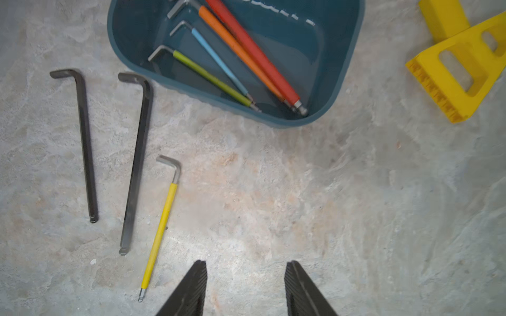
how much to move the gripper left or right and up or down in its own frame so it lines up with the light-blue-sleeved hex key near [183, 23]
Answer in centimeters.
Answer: Aligning the claw with the light-blue-sleeved hex key near [183, 23] in the gripper frame takes 8.9 centimeters to the left and 14.1 centimeters up.
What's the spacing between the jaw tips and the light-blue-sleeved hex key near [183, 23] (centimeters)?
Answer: The light-blue-sleeved hex key near [183, 23] is 28.7 centimeters away.
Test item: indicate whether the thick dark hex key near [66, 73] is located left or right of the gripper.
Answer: Confirmed: left.
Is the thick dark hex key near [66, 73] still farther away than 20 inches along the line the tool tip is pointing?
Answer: no
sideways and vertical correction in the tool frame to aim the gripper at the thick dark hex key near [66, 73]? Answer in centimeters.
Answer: The sideways and vertical offset from the gripper's axis to the thick dark hex key near [66, 73] is 25.6 centimeters to the left and 8.5 centimeters up.
